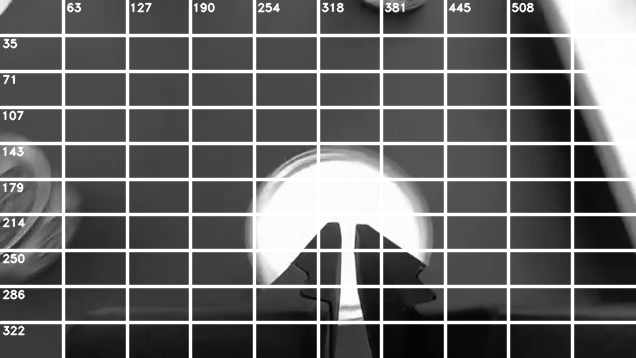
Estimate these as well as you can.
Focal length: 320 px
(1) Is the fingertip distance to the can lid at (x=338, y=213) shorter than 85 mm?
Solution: yes
